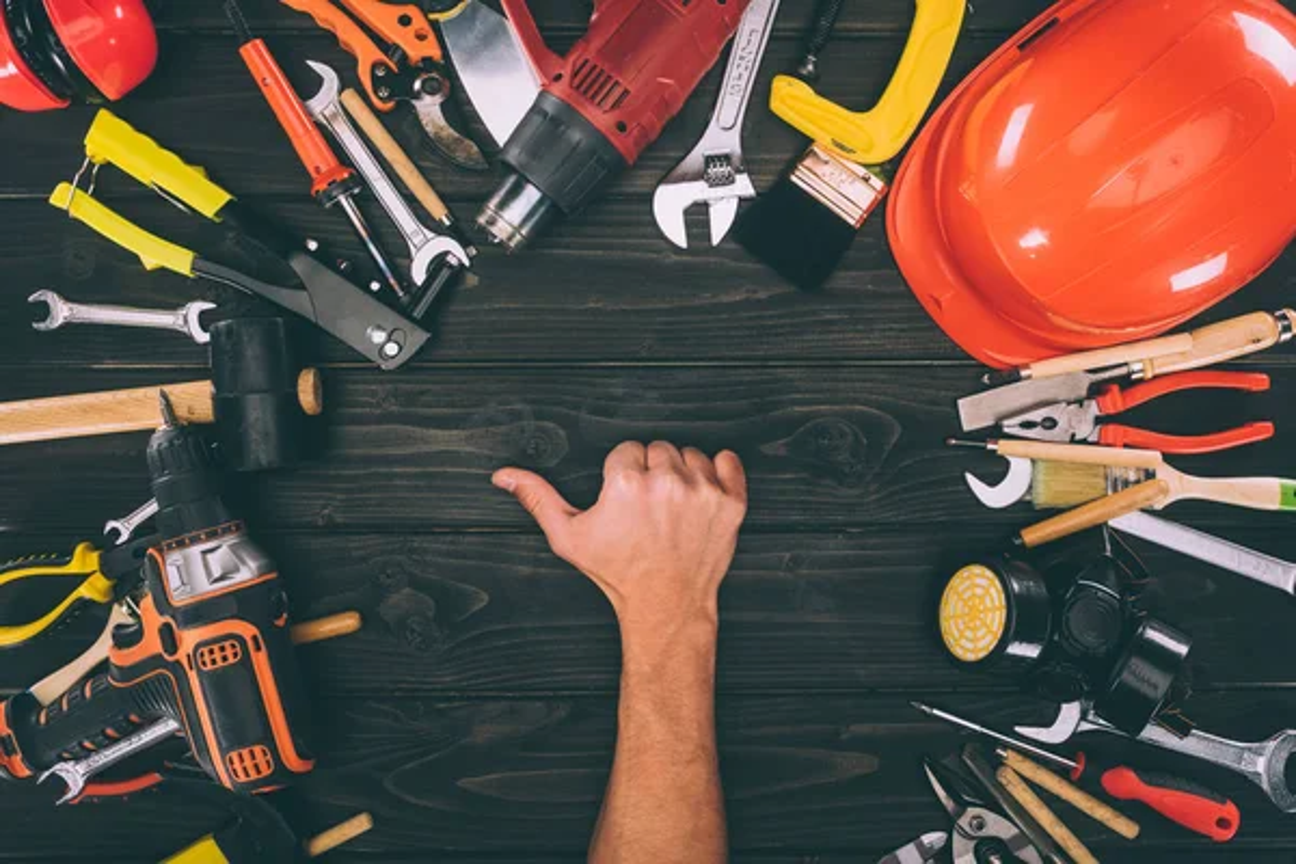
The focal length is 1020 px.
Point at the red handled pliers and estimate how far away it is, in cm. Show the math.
Pixel: (1135, 396)
Opposite edges: (1001, 426), (1273, 424)
Span in the image = sqrt((1273 - 1001)^2 + (426 - 424)^2) = 272 px
Physical span ≈ 17.0 cm
Distance from the camera = focal length * physical span / span in the image = 1020 * 17.0 / 272 = 63.8 cm
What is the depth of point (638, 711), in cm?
60.9
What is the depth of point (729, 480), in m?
0.625
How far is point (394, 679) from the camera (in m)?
0.655
